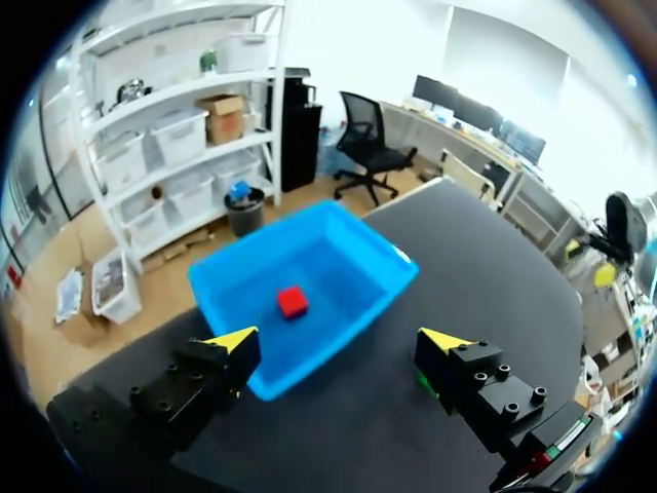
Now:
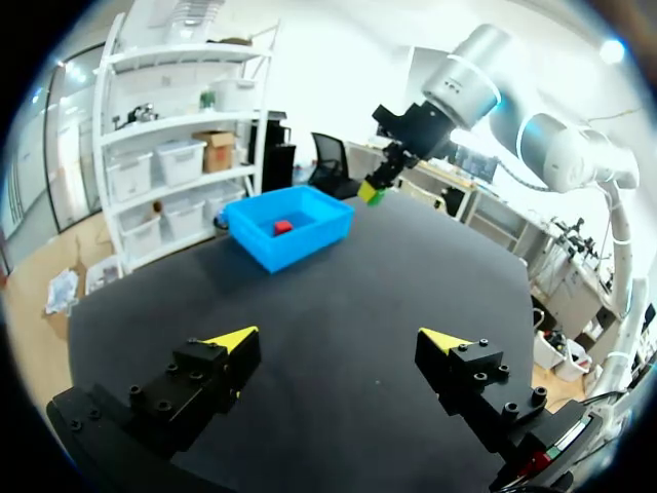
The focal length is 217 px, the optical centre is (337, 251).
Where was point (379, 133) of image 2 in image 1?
[415, 95]
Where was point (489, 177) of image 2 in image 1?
[534, 157]
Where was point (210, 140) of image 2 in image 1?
[214, 108]
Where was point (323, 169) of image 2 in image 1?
[354, 133]
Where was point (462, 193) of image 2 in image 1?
[507, 172]
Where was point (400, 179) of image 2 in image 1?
[444, 151]
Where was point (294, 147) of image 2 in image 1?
[319, 107]
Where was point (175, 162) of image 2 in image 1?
[171, 140]
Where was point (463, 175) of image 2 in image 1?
[507, 150]
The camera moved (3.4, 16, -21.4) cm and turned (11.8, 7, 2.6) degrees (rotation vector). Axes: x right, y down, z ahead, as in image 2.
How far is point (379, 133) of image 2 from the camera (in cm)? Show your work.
Same point in image 1: (415, 95)
Lens distortion: too large to triangulate
Depth ~ 296.0 cm
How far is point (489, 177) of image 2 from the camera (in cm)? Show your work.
Same point in image 1: (534, 157)
Lens distortion: too large to triangulate
Depth ~ 222.0 cm
